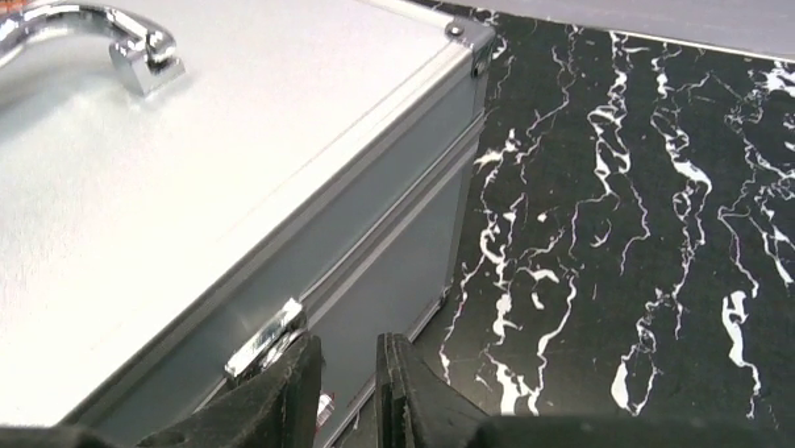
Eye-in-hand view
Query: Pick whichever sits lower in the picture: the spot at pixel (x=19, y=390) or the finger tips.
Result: the spot at pixel (x=19, y=390)
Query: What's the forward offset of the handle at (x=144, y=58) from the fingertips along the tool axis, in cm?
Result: around 7.1 centimetres
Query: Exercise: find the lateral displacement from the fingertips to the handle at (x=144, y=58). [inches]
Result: 2.4 inches to the left
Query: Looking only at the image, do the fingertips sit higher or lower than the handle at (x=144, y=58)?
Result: lower
